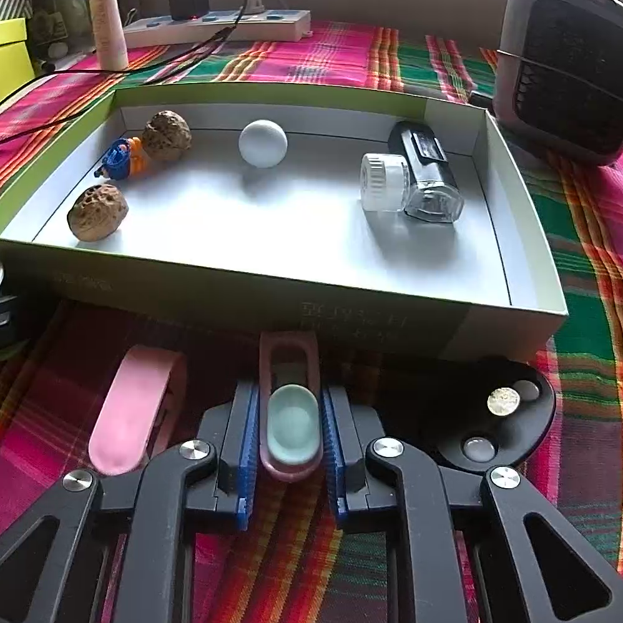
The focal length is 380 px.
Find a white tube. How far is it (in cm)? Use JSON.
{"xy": [108, 36], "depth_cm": 31.6}
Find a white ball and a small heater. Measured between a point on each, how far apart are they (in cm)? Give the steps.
White ball: pixel (261, 140), depth ~ 19.1 cm
Small heater: pixel (573, 70), depth ~ 17.3 cm
Gap in the image plane ~ 21.6 cm
Depth gap = 19.1 - 17.3 = 1.8 cm
Distance = sqrt(gap in the image plane**2 + depth gap**2) = sqrt(21.6**2 + 1.8**2) = 21.7 cm
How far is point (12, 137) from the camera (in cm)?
25.7
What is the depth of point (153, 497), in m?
0.062
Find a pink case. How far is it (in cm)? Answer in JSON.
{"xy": [147, 391], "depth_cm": 10.6}
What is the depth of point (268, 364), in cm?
11.1
